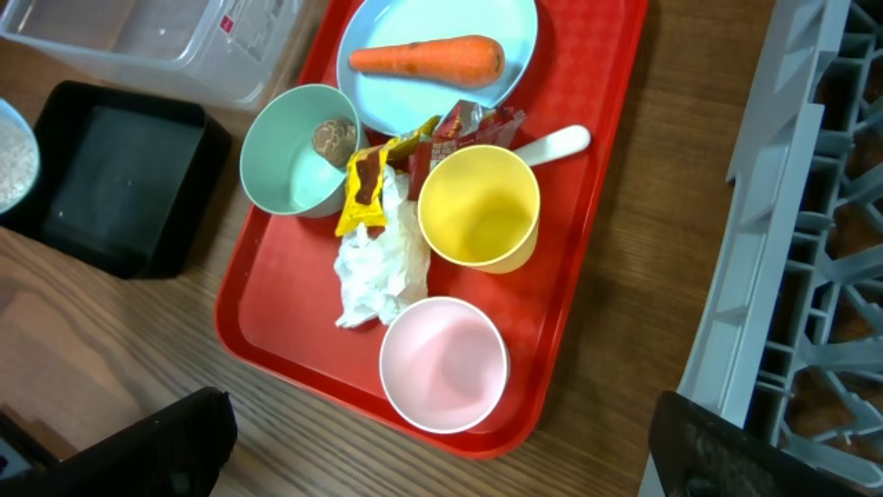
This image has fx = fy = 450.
Prompt: As the camera sees it, how much left or right, up or down, and forward or back does the tissue at (x=381, y=264) need to travel to get to the pale green bowl at (x=293, y=184)? Use inches. Use signs: + is right and down and forward.
Response: -3.8, -2.8, 4.3

Prompt: The yellow cup stays where it is. Does the pale green bowl at (x=293, y=184) need to be moved left or right to reach it?
Response: right

Prompt: Which horizontal direction does the red tray at (x=278, y=311) take toward the yellow cup in this image, right or left?
Response: right

